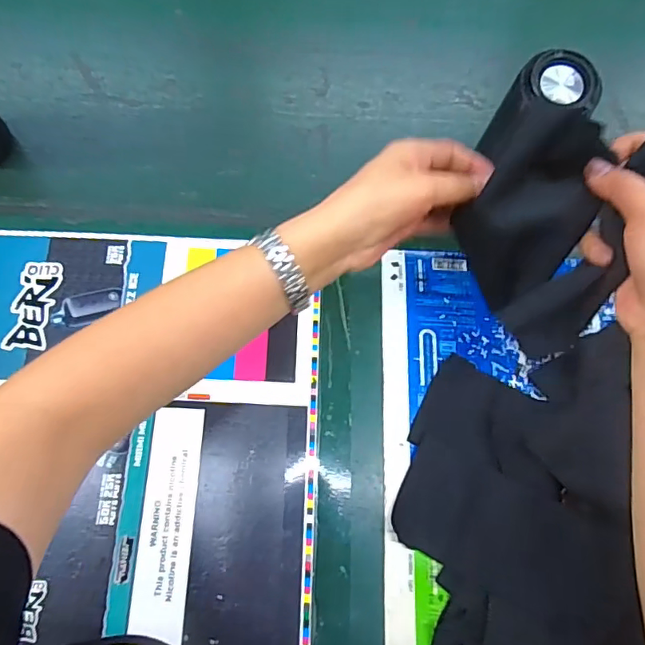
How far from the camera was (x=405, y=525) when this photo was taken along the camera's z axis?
16.01 inches

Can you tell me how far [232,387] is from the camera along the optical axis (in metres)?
0.43

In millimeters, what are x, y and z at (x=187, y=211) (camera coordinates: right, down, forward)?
(-137, -111, 497)

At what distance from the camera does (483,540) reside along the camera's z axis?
40.6cm

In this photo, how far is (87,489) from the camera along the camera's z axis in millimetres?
394

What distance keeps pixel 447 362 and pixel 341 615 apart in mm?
222

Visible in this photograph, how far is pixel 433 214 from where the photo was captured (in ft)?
1.29

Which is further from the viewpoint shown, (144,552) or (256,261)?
(144,552)

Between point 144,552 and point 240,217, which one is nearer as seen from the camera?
point 144,552

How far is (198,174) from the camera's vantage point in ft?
1.71

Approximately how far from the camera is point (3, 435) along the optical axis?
23.9cm

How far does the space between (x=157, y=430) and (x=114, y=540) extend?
3.53 inches

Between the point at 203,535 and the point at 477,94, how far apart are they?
0.52 m

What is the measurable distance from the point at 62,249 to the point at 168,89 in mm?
220

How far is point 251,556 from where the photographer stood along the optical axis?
392 millimetres

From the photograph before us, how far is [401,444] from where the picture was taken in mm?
431

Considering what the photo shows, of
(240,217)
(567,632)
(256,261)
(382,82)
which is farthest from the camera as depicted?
(382,82)

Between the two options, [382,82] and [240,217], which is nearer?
[240,217]

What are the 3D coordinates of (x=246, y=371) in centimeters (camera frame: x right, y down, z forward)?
(-6.8, 4.3, 44.1)

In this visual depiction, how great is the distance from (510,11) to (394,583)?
62.0 cm

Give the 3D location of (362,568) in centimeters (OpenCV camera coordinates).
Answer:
(3.0, 19.3, 39.7)

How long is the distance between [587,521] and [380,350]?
0.21 meters

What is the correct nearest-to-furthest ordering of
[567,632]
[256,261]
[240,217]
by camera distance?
1. [256,261]
2. [567,632]
3. [240,217]
